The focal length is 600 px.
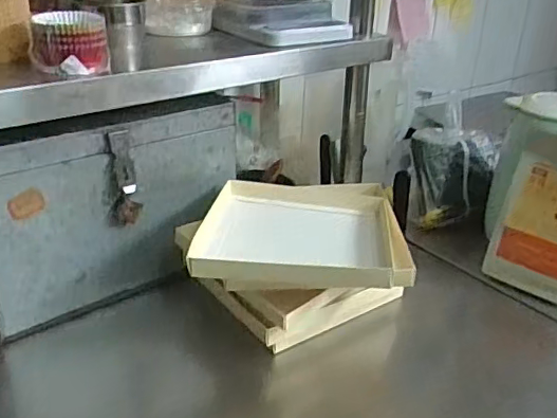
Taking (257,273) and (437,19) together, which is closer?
(257,273)

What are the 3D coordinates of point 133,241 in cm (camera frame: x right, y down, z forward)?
(-19.3, 4.4, 80.4)

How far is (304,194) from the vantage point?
2.873 feet

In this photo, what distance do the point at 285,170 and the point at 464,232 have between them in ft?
1.099

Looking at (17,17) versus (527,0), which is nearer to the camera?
(17,17)

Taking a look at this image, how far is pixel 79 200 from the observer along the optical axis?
0.733 m

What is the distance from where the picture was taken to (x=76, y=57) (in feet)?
2.077

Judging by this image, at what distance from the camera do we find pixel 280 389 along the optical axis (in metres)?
0.722

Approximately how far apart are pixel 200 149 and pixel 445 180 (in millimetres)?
439

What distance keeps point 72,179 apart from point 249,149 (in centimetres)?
43.1

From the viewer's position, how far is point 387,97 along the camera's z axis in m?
1.113

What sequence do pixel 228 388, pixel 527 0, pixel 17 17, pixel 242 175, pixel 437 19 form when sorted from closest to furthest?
pixel 17 17 → pixel 228 388 → pixel 242 175 → pixel 437 19 → pixel 527 0

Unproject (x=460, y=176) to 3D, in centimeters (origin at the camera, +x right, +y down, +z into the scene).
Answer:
(31.6, -5.7, 102.5)

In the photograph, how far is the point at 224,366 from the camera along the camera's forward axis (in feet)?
2.942

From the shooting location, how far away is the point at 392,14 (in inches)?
51.84

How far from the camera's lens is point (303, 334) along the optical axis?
2.378 feet

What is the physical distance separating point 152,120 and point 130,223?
0.459ft

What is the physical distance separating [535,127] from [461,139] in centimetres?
17.1

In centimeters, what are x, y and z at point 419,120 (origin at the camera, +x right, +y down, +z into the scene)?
(28.9, -18.3, 121.6)

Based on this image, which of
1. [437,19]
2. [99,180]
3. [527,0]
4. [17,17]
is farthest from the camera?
[527,0]

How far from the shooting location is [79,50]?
63.5 centimetres

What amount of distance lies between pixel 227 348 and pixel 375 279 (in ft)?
1.097
